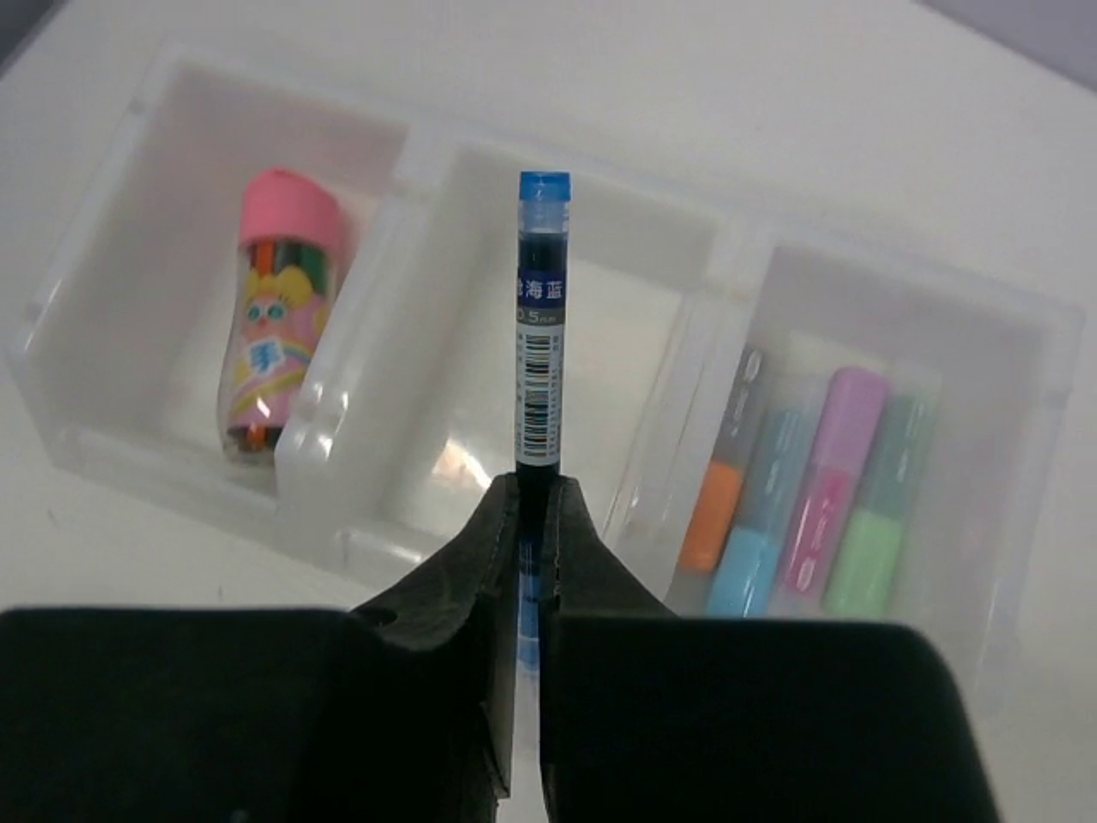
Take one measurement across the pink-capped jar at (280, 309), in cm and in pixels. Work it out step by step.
Physical size ≈ 12.4 cm
Edges: (262, 459), (298, 175)
Apparent size = √((298 − 262)² + (459 − 175)²) = 286 px
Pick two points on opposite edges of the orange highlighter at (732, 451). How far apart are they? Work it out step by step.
Physical size ≈ 10.2 cm
Edges: (695, 571), (763, 354)
Apparent size = √((763 − 695)² + (571 − 354)²) = 227 px
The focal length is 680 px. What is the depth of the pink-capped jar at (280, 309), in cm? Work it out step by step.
Distance = focal length × physical size / apparent size = 680 × 12.4 / 286 = 29.5 cm
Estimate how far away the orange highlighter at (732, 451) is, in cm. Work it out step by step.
Distance = focal length × physical size / apparent size = 680 × 10.2 / 227 = 30.6 cm
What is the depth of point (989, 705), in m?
0.218
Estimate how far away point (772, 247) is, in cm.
24.1
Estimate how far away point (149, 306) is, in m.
0.286
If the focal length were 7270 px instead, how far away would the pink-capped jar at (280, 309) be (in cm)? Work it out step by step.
Distance = focal length × physical size / apparent size = 7270 × 12.4 / 286 = 315.2 cm
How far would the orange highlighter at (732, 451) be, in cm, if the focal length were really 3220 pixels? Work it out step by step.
Distance = focal length × physical size / apparent size = 3220 × 10.2 / 227 = 144.7 cm
